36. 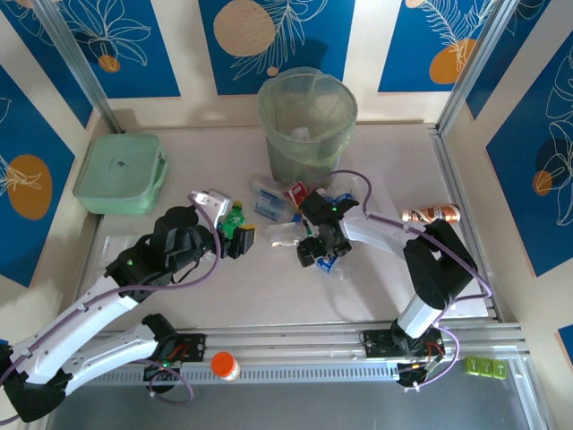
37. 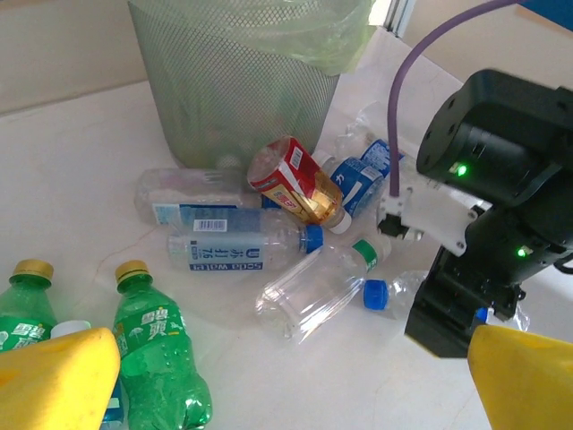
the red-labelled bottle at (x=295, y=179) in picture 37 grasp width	2 in
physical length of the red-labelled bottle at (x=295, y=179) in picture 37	4 in
